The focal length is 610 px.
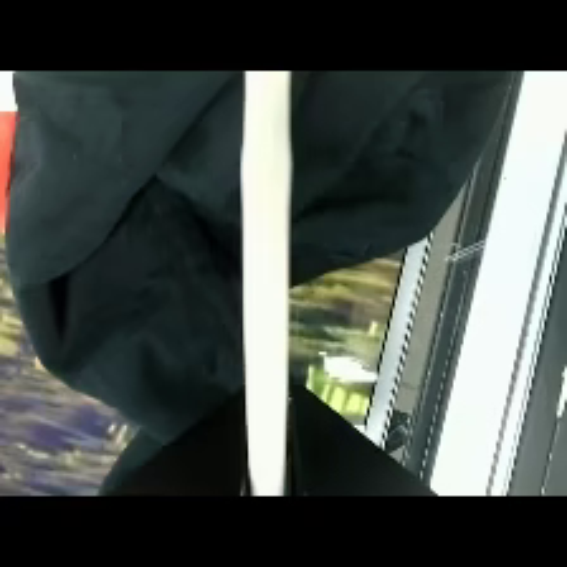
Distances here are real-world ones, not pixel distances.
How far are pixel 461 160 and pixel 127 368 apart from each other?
7.67 inches

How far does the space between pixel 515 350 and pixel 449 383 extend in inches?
1.58

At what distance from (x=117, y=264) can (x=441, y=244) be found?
0.584ft

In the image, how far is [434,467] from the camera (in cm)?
33.3

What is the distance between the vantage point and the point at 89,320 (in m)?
0.31

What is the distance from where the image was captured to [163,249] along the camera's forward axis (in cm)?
30.9

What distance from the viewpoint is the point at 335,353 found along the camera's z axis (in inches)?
13.37

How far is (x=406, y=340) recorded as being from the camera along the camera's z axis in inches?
13.46

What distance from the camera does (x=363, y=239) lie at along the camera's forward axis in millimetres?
315

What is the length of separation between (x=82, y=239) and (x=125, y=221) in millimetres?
26

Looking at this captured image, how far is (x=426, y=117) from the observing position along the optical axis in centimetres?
29.0

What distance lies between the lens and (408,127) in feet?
0.97

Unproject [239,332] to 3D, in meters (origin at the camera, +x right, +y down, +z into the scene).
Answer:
(-0.013, 0.019, 0.304)

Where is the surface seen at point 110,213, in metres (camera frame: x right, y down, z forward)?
(-0.073, -0.038, 0.289)

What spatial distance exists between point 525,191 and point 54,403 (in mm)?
286

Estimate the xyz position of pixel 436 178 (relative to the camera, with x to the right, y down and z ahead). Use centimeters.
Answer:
(8.7, -5.9, 30.7)

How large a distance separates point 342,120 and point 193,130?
74mm

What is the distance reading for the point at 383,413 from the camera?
1.115 ft
